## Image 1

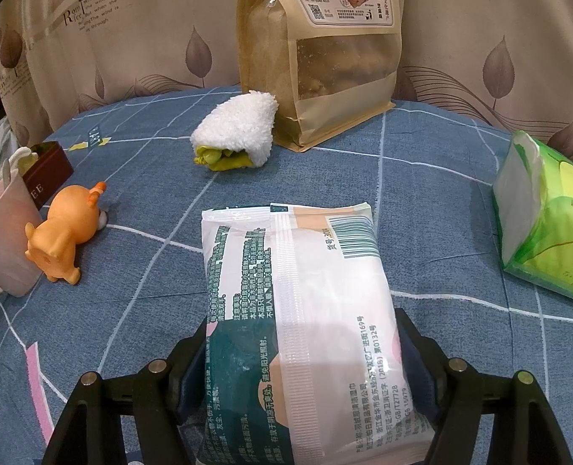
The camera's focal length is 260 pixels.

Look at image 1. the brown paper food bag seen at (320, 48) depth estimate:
16 cm
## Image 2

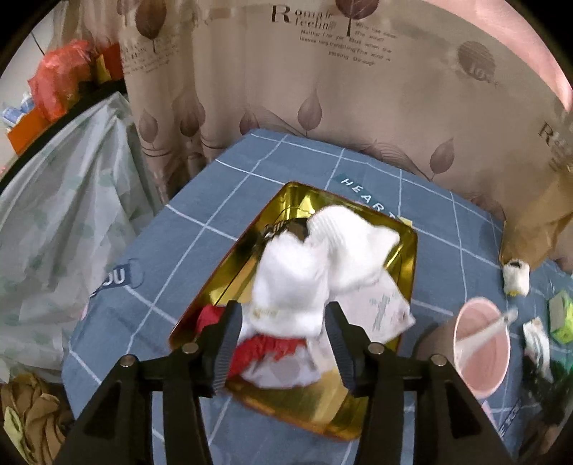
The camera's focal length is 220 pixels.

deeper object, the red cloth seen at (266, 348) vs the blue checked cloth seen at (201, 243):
the blue checked cloth
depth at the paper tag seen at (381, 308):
17 cm
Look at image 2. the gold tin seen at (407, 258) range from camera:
23 cm
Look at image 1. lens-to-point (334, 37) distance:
16 cm
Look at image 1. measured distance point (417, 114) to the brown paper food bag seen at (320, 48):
16 cm
